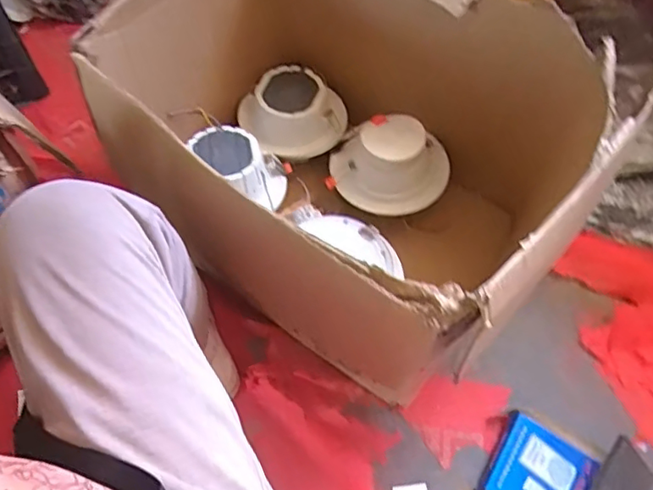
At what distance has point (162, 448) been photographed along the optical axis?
1.159 feet

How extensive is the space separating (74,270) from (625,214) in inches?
35.00

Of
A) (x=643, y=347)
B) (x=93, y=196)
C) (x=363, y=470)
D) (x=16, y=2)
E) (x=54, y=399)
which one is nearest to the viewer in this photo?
(x=54, y=399)

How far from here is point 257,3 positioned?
2.685ft

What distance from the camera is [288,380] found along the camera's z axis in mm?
804

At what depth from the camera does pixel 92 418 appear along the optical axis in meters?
0.349

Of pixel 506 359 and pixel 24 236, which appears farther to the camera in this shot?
pixel 506 359

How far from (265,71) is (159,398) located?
0.688 metres

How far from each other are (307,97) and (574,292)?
517 mm

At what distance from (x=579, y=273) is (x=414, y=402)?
33.3 centimetres

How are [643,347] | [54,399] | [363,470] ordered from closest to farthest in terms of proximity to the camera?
[54,399] < [363,470] < [643,347]

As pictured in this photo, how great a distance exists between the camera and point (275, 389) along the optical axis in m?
0.796

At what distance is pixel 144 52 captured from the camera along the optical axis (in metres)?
0.718

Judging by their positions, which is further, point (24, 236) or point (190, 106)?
point (190, 106)

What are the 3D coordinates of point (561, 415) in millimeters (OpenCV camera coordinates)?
(344, 251, 850)

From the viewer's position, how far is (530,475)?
29.71 inches

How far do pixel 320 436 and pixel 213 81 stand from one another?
0.550m

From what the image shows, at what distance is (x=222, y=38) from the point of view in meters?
0.823

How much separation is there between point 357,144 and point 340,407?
397 millimetres

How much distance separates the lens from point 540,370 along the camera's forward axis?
874 mm

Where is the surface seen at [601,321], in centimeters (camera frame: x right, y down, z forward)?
(41.5, 11.6, 88.4)

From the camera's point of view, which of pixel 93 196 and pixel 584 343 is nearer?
pixel 93 196

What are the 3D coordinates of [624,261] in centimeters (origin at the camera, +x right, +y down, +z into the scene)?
(46.2, 2.6, 91.3)
